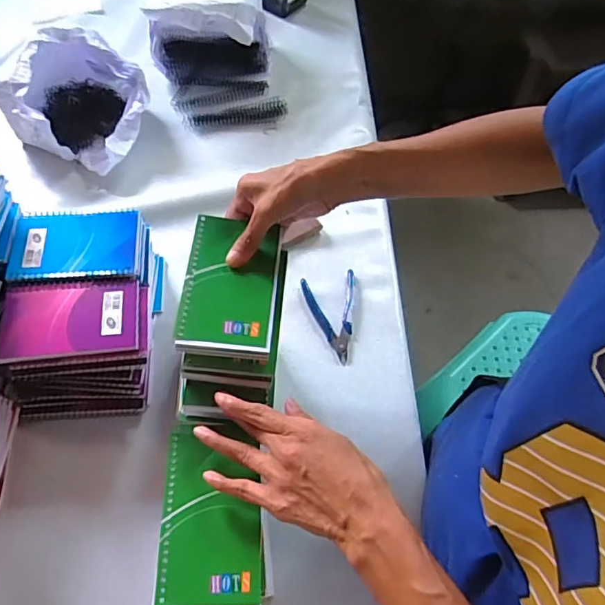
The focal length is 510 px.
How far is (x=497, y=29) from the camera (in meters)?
1.695

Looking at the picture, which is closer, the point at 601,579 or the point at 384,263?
the point at 601,579

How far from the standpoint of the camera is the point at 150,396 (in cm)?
57.6

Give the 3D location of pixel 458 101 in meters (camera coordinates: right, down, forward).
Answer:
(0.618, -0.800, 2.056)

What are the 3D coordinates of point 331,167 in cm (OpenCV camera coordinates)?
(2.5, -11.8, 44.7)

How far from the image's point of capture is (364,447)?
22.34 inches

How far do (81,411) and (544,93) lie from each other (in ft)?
6.705

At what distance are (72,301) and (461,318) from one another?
1.315 meters

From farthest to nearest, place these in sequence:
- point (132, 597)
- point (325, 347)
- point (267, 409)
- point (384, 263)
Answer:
point (384, 263) → point (325, 347) → point (132, 597) → point (267, 409)

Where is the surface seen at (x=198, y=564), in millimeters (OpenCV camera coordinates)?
(-81, 203, 400)

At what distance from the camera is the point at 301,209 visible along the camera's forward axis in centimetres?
46.5

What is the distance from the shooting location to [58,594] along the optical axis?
1.578 feet

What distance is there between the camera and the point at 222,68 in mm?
886

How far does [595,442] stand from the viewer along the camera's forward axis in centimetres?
27.6

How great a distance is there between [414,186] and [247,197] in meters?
0.153

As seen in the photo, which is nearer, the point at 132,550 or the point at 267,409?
the point at 267,409

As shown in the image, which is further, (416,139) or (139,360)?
(139,360)

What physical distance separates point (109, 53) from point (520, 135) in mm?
634

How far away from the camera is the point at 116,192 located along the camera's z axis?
28.87 inches

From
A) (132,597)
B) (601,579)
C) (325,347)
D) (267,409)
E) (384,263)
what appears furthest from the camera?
(384,263)

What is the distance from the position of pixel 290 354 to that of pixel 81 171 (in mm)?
424

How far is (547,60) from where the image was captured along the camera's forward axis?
1.836m

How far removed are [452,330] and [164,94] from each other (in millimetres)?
1105
